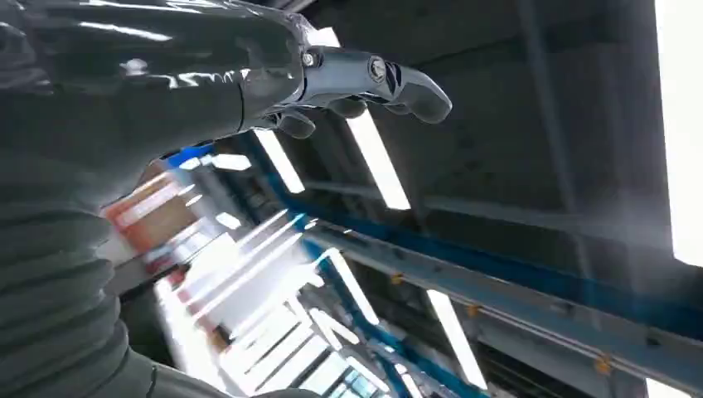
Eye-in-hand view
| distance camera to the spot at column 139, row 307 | 948mm |
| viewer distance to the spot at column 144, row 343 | 888mm |
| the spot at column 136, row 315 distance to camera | 927mm |
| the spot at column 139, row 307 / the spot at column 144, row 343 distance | 108mm |
